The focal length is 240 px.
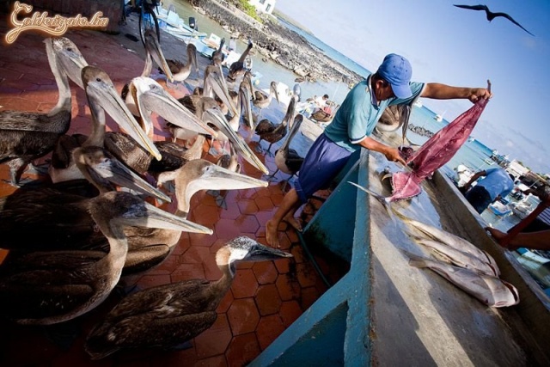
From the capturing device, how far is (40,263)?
5.89 feet

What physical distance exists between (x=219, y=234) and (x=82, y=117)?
327 centimetres

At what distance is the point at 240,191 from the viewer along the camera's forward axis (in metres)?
4.50

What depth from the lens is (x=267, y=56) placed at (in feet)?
74.3

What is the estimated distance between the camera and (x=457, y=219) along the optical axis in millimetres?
3828

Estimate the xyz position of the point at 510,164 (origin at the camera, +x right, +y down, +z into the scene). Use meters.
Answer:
(21.12, -1.69, 21.53)

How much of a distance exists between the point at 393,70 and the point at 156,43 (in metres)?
5.47

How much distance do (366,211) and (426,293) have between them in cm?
76

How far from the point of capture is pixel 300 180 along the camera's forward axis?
3.62 m

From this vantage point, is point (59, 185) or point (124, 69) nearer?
point (59, 185)

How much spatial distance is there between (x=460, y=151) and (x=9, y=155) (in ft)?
182

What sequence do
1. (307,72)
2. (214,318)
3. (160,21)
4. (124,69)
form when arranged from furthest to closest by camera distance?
(307,72)
(160,21)
(124,69)
(214,318)

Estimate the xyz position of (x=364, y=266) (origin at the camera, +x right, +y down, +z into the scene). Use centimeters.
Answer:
(61, 56, 164)

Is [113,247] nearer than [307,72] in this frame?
Yes

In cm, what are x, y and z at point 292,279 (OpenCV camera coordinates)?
(25, 136, 339)

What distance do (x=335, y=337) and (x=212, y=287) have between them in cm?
118

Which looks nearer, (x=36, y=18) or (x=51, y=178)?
(x=51, y=178)

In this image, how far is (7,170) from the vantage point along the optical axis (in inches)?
114

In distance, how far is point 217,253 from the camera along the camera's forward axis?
229 centimetres

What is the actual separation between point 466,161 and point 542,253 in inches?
1157

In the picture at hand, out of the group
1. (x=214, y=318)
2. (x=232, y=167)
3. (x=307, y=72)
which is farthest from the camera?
(x=307, y=72)

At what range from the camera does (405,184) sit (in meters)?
2.91

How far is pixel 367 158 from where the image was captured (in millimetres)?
3582
